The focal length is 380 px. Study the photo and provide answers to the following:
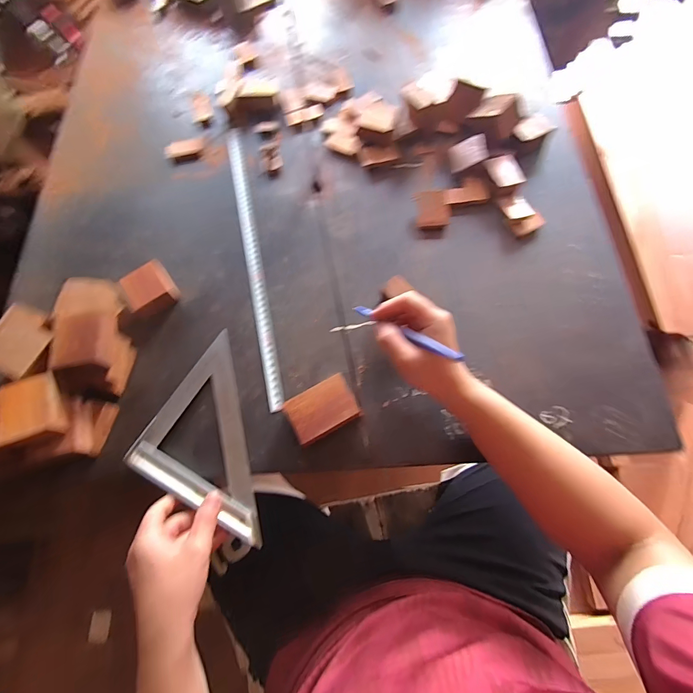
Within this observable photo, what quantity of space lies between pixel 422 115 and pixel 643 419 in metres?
0.551

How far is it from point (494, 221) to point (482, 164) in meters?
0.094

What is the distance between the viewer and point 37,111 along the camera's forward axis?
2.503 feet

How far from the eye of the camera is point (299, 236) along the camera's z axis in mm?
564

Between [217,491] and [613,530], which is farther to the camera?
[217,491]

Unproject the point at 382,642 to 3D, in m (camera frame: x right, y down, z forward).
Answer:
(0.037, 0.300, 0.381)

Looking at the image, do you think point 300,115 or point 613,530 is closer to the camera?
point 613,530

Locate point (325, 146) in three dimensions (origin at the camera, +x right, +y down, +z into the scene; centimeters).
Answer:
(-3.4, -32.8, 61.5)

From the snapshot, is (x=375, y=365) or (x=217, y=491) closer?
(x=217, y=491)

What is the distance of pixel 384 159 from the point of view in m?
0.602

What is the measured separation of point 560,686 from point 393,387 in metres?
0.318

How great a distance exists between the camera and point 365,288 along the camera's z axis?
525 millimetres

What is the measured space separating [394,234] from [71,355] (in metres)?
0.438

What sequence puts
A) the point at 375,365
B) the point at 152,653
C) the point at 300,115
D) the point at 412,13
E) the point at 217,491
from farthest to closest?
1. the point at 412,13
2. the point at 300,115
3. the point at 375,365
4. the point at 217,491
5. the point at 152,653

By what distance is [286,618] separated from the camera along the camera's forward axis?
0.525 m

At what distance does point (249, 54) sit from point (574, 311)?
0.744 m

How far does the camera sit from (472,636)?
37.5 centimetres

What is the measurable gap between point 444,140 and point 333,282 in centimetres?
32.7

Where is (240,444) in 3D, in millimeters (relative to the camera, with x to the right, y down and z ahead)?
(-129, 119, 459)

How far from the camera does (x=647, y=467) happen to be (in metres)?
1.199

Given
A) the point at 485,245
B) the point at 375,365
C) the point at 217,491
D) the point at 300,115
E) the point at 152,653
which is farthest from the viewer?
the point at 300,115

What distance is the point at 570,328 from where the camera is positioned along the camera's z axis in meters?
0.503

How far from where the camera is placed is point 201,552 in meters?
0.371
